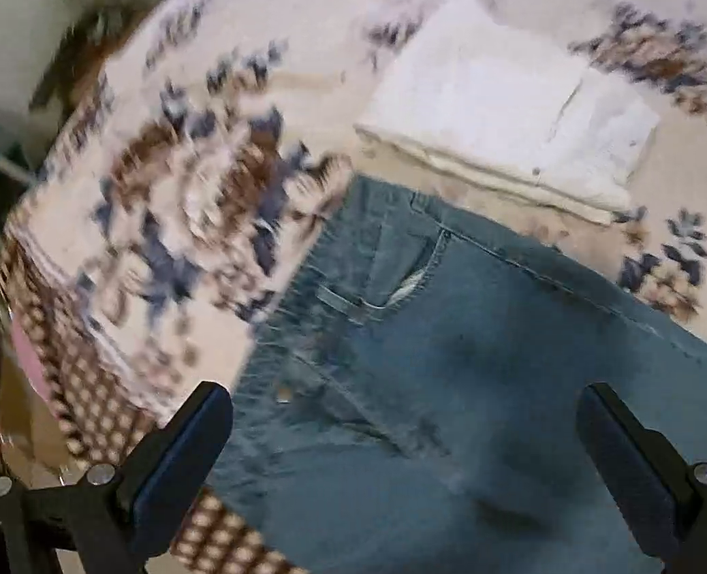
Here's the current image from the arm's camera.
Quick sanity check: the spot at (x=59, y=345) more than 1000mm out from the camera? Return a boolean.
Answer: False
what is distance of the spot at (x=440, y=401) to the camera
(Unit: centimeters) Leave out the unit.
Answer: 29.5
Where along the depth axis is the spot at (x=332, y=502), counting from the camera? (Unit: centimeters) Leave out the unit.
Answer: 29.6
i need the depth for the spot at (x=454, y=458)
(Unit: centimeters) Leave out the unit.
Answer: 28.4
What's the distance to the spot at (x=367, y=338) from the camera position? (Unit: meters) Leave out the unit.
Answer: 0.316
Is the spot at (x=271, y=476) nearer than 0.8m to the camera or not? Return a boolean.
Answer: True
